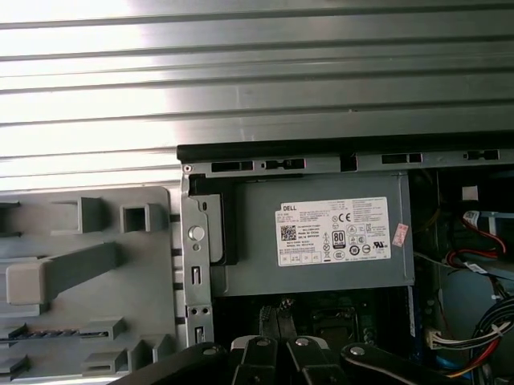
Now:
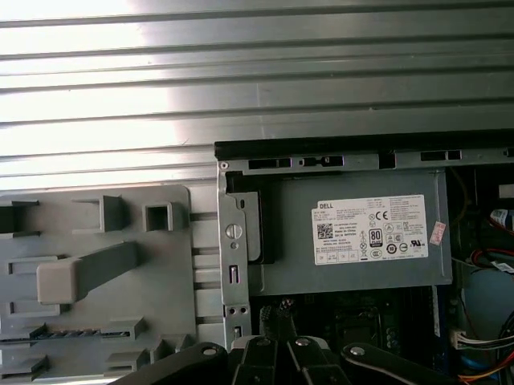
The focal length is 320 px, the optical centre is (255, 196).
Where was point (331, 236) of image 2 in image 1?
[294, 237]
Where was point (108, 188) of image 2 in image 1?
[90, 189]
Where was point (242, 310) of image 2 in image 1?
[204, 310]
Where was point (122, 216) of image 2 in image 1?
[102, 217]
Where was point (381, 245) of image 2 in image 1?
[343, 246]
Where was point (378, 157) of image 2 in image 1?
[340, 160]
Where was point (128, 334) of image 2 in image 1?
[106, 334]
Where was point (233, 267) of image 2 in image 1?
[195, 268]
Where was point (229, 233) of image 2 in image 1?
[191, 235]
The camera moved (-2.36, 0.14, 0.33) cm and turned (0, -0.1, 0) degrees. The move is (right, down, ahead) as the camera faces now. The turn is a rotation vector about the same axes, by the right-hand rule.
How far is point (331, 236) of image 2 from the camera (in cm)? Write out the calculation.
Match in image 1: (294, 237)
Lens distortion: small
With the camera's turn undone = (294, 237) rotated by (0, 0.1, 0) degrees = (295, 237)
Shift in x = 295 - 331 = -36 px
Pixels from centre = 295 - 255 = 40 px
Depth = (focal length × move right - pixels from centre × move ahead) / shift = (320 × (-2.36) - 40 × 0.33) / (-36) = (-755.2 - 13.2) / (-36) = -768.4 / (-36) = 21.3 cm
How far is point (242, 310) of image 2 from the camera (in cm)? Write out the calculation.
Match in image 1: (204, 310)
Lens distortion: small
With the camera's turn undone = (204, 310) rotated by (0, 0.1, 0) degrees = (205, 310)
Shift in x = 205 - 242 = -37 px
Pixels from centre = 205 - 255 = -50 px
Depth = (focal length × move right - pixels from centre × move ahead) / shift = (320 × (-2.36) - (-50) × 0.33) / (-37) = (-755.2 - (-16.5)) / (-37) = -738.7 / (-37) = 20.0 cm
